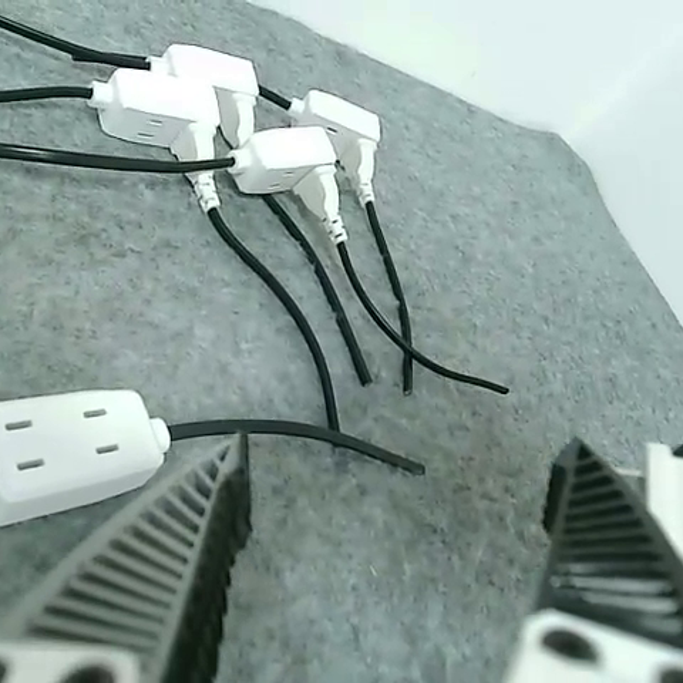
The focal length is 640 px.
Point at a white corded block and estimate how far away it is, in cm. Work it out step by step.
Location: (64, 451)
Endpoints: (55, 394), (83, 504)
Apparent size = sqrt((83 - 55)^2 + (504 - 394)^2) = 114 px
Real size: about 3.3 cm
Depth = focal length * real size / apparent size = 640 * 3.3 / 114 = 18.5 cm
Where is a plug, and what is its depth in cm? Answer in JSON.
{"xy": [228, 74], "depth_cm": 32.6}
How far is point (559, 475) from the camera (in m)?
0.108
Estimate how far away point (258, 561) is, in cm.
22.2
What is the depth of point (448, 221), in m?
0.453
